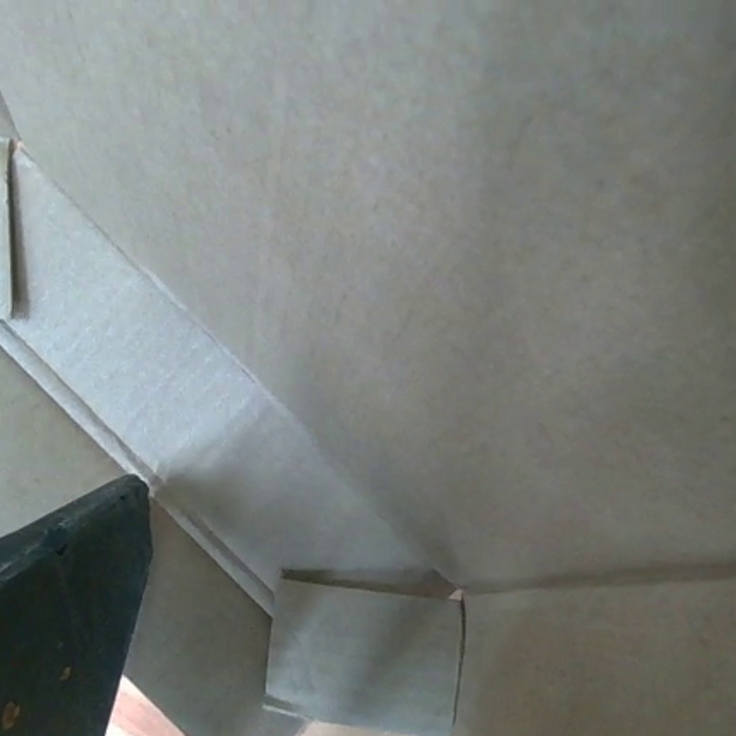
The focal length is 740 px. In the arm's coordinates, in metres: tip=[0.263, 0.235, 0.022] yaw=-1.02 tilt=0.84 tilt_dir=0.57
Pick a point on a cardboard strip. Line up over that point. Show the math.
Cardboard strip: pixel (362, 644)
Where the gripper would land: (344, 495)
Offset right in the image ≈ 0.003 m
Offset up in the image ≈ -0.029 m
Image right, in the arm's axes = (cos(yaw), sin(yaw)) = (cos(-1.02), sin(-1.02)) = (0.523, -0.852)
Image up, in the arm's axes = (-sin(yaw), cos(yaw)) = (0.852, 0.523)
Move = offset right × image right + offset up × image up = 0.003 × (0.523, -0.852) + (-0.029) × (0.852, 0.523) = (-0.023, -0.018) m
New position = tip + move = (0.263, 0.235) + (-0.023, -0.018) = (0.240, 0.217) m
Distance to move = √((-0.023)² + (-0.018)²) = 0.029 m
Lined up before the move (within 0.02 m)? 0.029 ≥ 0.02, so no
